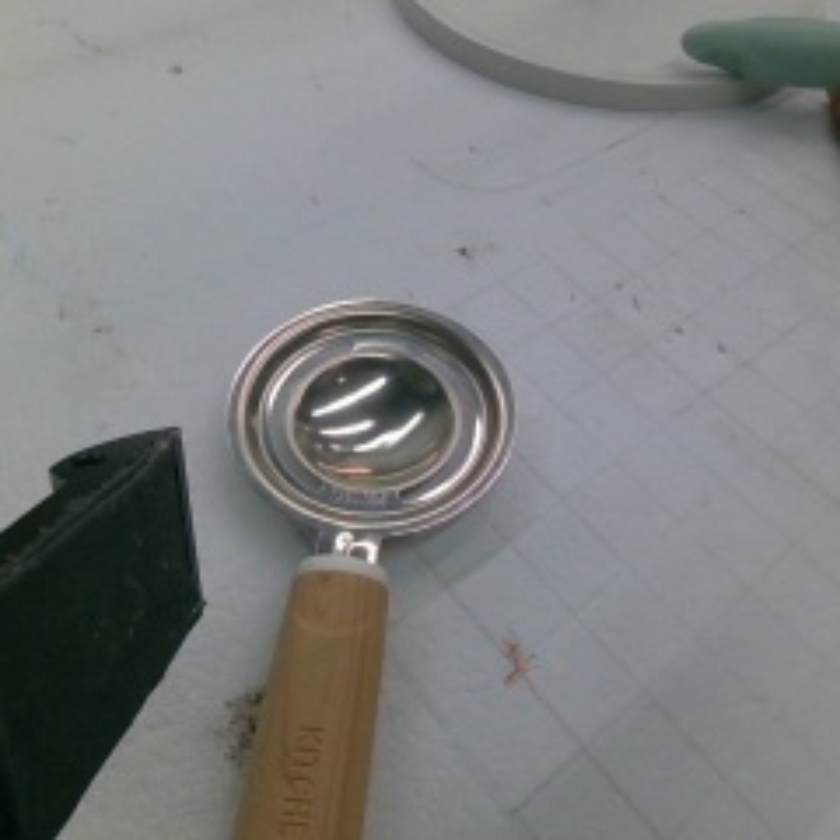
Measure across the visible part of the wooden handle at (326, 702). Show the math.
Actual span: about 2.2 cm
Endpoints: (266, 694), (377, 709)
Span in the image = sqrt((377 - 266)^2 + (709 - 694)^2) = 112 px
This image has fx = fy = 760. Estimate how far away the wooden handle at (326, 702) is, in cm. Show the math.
Distance = focal length * actual span / span in the image = 760 * 2.2 / 112 = 14.9 cm
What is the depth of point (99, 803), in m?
0.152
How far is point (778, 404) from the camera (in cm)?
22.8
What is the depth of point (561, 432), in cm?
21.5
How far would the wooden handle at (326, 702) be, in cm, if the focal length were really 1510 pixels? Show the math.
Distance = focal length * actual span / span in the image = 1510 * 2.2 / 112 = 29.7 cm
